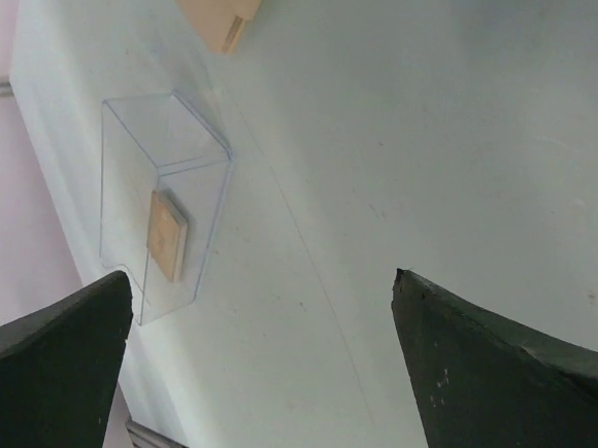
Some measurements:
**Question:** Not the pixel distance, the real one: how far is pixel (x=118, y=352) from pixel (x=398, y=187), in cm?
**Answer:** Somewhere around 15.6 centimetres.

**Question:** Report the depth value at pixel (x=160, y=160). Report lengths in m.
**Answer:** Around 0.420 metres.

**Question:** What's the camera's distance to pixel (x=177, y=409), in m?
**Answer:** 0.600 metres, roughly.

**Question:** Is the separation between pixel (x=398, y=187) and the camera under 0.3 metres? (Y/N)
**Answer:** Y

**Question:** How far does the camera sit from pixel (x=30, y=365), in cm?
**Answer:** 8.0 centimetres from the camera.

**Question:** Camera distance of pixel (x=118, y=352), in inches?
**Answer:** About 5.1 inches.

